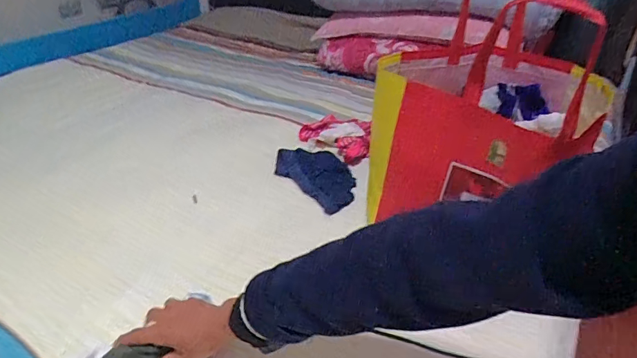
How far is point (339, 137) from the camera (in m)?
0.980
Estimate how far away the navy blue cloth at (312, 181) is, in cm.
88.6
